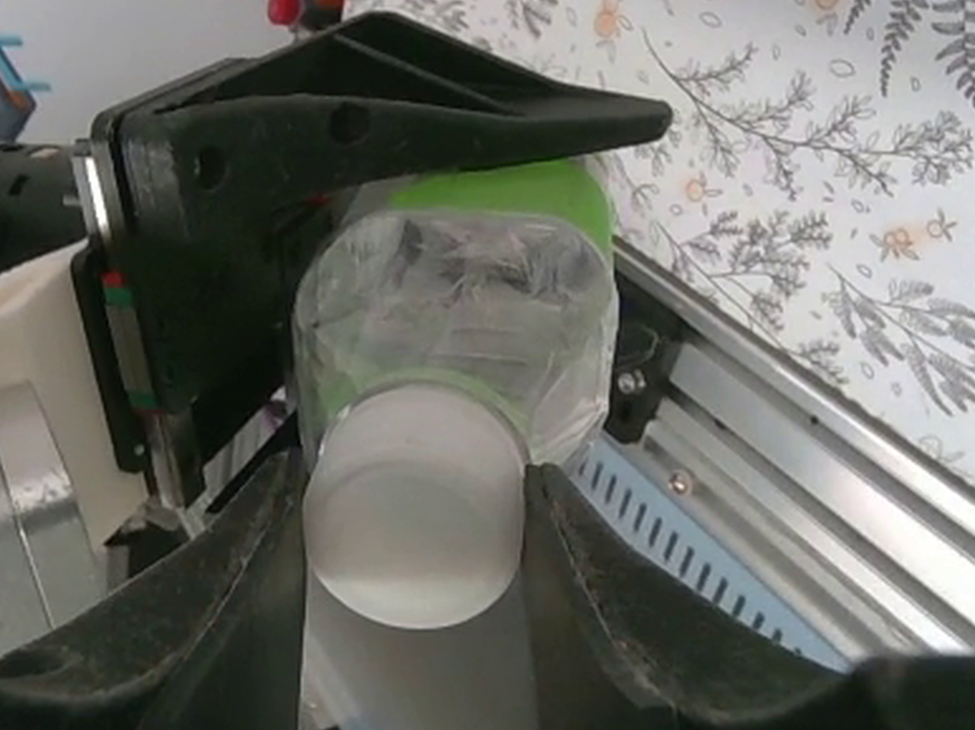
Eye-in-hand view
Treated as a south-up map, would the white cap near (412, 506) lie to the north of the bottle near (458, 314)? yes
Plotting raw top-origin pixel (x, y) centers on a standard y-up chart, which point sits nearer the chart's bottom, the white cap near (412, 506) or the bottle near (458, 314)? the bottle
